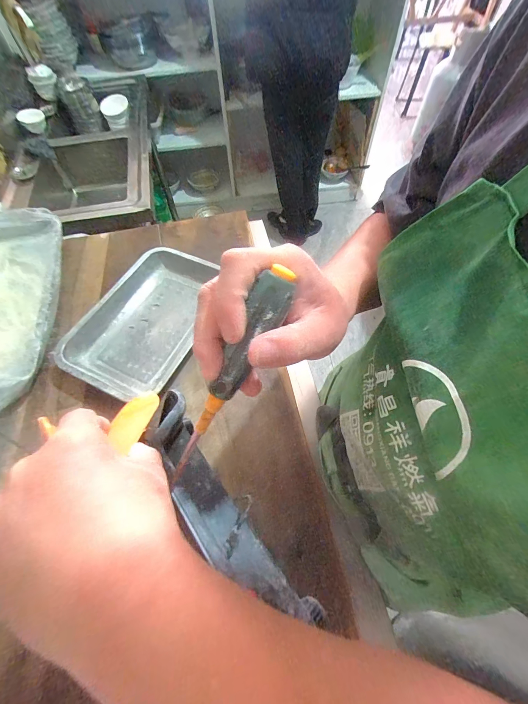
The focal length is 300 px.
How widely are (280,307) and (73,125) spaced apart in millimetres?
1612

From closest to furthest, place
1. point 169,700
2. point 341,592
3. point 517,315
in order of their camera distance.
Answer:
point 169,700 < point 517,315 < point 341,592

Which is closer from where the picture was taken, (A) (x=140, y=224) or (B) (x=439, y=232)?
(B) (x=439, y=232)

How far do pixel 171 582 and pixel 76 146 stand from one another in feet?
4.846

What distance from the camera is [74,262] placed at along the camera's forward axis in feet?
2.166

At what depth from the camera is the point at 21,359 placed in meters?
0.518

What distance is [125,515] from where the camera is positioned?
138 mm

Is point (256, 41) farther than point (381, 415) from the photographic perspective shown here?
Yes

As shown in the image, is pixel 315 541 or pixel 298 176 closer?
pixel 315 541

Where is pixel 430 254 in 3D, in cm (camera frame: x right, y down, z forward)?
(11.1, -6.5, 20.1)

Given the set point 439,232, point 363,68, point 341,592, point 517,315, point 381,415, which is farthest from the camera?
point 363,68

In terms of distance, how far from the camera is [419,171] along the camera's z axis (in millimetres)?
261

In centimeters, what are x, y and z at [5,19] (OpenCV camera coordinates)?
(-95.6, -122.9, 111.3)

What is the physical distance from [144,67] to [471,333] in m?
1.835

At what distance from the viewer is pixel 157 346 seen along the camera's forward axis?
551 millimetres

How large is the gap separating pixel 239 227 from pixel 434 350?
640mm

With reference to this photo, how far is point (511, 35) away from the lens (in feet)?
0.595

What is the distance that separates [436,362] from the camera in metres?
0.181

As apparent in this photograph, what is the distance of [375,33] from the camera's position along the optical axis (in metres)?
1.380

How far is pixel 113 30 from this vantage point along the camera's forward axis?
1.238 m

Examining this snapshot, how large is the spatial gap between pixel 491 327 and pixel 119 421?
0.263 metres

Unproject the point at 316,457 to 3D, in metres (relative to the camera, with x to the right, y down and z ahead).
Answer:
(0.079, 0.157, 0.449)

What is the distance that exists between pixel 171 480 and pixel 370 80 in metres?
2.111
